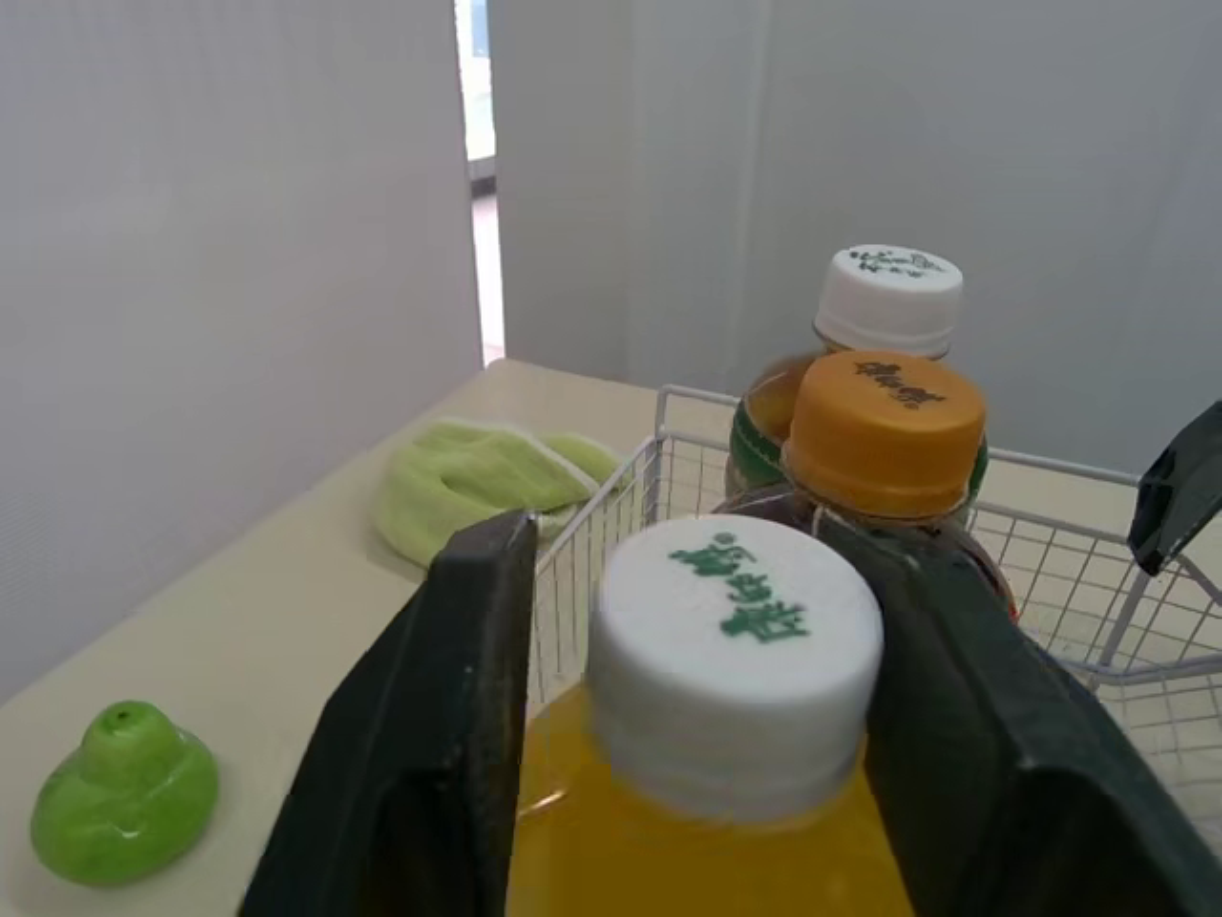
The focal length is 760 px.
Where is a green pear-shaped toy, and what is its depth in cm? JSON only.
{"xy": [125, 807], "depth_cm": 32.3}
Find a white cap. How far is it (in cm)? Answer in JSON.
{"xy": [728, 705], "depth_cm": 6.7}
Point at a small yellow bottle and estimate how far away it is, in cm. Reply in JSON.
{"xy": [694, 782], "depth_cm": 7.2}
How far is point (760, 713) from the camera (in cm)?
6.6
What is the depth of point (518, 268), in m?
0.964
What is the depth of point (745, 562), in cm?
8.1
